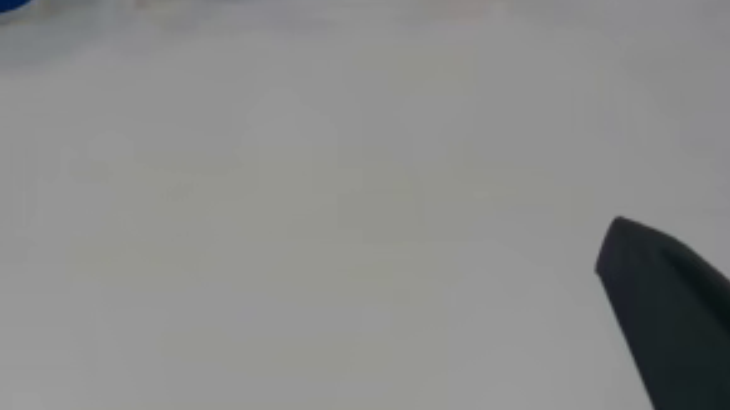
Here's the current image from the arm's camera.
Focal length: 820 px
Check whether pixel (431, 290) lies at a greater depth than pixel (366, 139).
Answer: No.
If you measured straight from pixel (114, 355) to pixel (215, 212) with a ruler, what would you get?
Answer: 3.5 inches.
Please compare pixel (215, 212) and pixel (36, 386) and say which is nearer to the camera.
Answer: Pixel (36, 386).
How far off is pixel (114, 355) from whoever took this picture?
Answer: 11.0 inches.
